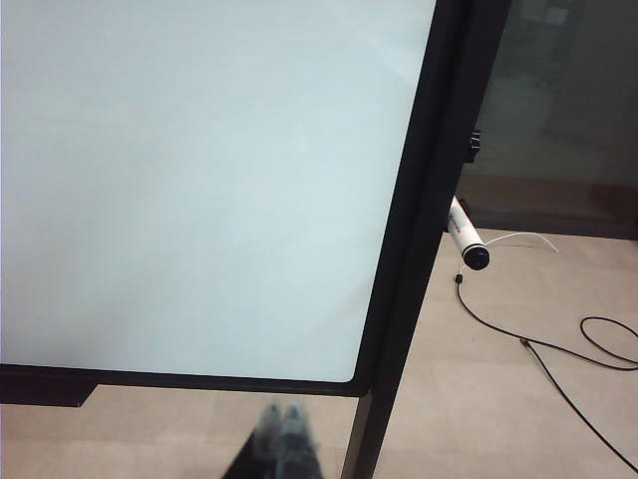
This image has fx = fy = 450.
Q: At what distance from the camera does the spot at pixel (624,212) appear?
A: 2655 millimetres, roughly.
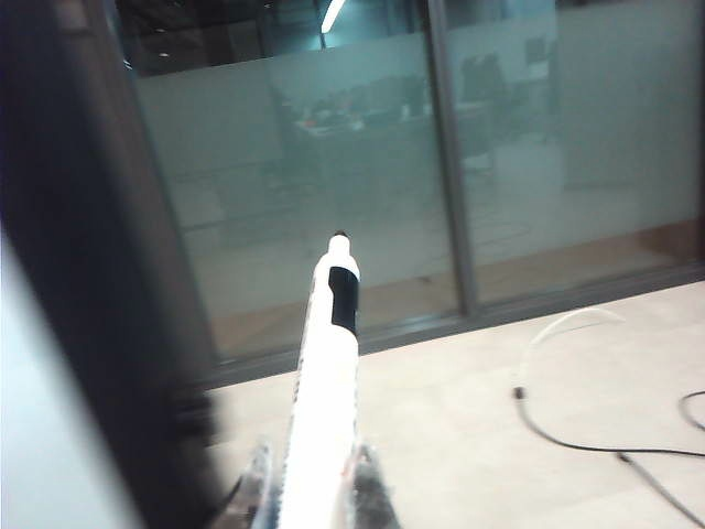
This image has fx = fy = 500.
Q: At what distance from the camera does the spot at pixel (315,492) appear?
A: 90 millimetres, roughly.
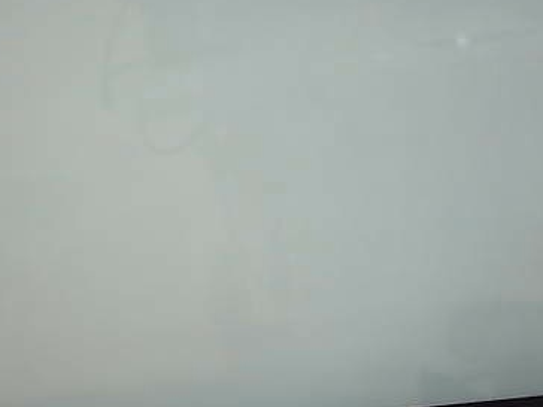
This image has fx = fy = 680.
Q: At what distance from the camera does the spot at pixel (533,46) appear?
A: 342 millimetres, roughly.
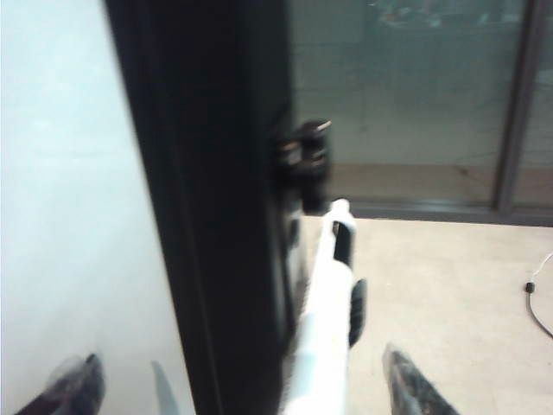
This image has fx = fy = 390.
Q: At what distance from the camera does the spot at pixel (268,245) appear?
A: 92 millimetres, roughly.
